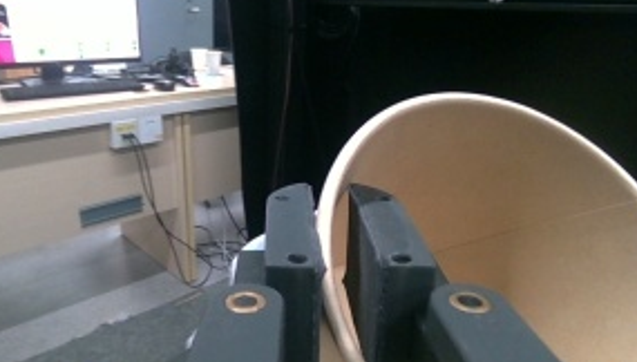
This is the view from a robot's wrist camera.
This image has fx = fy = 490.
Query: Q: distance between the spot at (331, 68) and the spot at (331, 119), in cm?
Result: 16 cm
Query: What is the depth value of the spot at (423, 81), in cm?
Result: 133 cm
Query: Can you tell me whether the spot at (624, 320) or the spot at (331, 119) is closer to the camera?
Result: the spot at (624, 320)
